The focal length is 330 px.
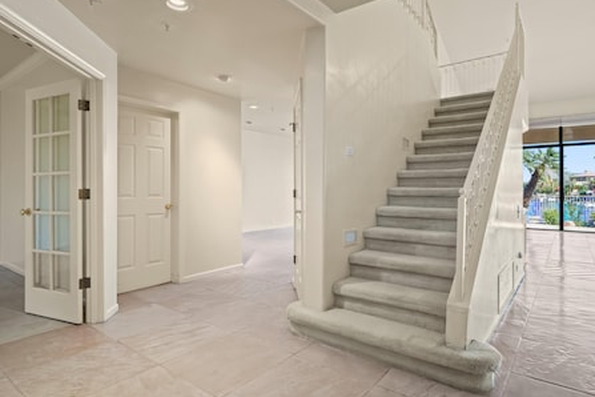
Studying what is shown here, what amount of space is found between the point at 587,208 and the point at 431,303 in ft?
28.5

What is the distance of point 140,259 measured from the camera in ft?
13.1

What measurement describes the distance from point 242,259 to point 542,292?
13.5 ft

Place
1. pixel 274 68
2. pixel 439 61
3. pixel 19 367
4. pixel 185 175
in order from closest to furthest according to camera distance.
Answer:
pixel 19 367 < pixel 274 68 < pixel 185 175 < pixel 439 61

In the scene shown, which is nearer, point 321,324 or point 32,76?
point 321,324

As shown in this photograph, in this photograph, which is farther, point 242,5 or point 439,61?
point 439,61

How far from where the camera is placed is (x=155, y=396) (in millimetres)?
1930

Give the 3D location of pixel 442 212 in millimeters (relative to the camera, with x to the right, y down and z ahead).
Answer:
(1279, 122, 2822)

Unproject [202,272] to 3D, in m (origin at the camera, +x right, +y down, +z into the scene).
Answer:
(-1.24, 0.98, 4.52)

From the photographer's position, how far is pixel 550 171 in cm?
847

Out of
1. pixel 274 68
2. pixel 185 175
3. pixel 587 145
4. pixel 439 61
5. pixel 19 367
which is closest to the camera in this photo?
pixel 19 367

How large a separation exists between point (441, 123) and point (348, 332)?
336 centimetres

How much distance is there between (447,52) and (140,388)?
6973 mm

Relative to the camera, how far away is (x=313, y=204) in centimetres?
270

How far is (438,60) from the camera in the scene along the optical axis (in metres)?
5.49

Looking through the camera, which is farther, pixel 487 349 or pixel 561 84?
pixel 561 84

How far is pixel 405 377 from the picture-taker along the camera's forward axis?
2.03 meters

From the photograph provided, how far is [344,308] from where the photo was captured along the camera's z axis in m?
2.67

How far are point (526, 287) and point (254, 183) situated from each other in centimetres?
709

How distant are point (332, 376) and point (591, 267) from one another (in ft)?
15.1

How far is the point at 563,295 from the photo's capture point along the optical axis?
132 inches

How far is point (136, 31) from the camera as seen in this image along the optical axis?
2.84 metres

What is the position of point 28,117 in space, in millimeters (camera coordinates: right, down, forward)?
(-2576, -779, 3366)
